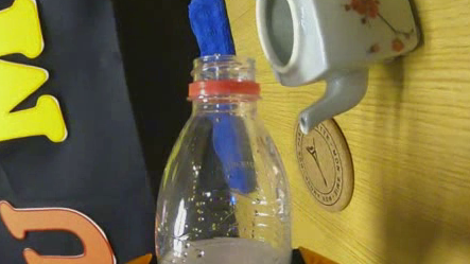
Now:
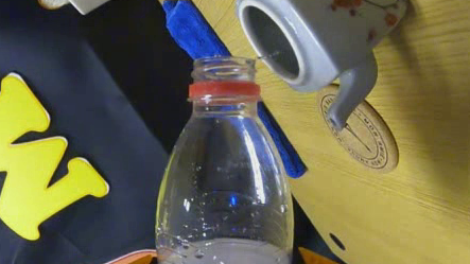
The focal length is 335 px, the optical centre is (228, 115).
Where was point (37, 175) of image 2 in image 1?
[5, 97]
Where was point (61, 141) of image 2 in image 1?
[43, 74]
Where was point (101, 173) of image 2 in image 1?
[65, 119]
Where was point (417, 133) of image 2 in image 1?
[378, 178]
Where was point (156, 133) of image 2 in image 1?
[133, 100]
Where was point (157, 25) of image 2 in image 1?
[180, 3]
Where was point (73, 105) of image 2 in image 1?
[70, 45]
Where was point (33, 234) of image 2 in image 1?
out of view
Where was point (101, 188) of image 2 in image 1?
[59, 133]
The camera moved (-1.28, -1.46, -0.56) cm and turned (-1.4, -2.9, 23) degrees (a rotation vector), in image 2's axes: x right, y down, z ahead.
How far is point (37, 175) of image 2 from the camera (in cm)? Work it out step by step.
Match in image 1: (5, 97)
Lens distortion: too large to triangulate
Estimated depth ~ 60.8 cm
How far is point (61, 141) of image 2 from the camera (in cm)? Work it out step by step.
Match in image 1: (43, 74)
Lens distortion: too large to triangulate
Estimated depth ~ 61.0 cm
